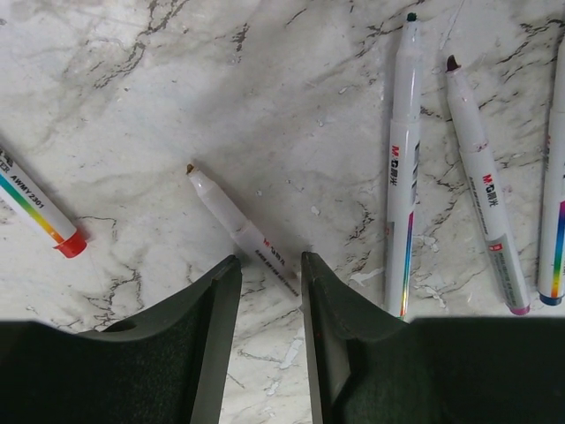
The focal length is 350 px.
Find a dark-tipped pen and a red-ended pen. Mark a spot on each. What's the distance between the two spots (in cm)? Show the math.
Dark-tipped pen: pixel (481, 190), depth ≈ 12.8 cm
Red-ended pen: pixel (40, 212), depth ≈ 12.2 cm
Offset across the image ≈ 16.0 cm
Depth offset = 12.8 - 12.2 = 0.6 cm
Distance = √(offset across the image² + depth offset²) = √(16.0² + 0.6²) = 16.0 cm
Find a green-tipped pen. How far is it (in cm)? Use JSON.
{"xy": [401, 168], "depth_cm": 12.0}
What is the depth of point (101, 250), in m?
0.143
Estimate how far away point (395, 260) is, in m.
0.144
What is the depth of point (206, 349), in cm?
8.2
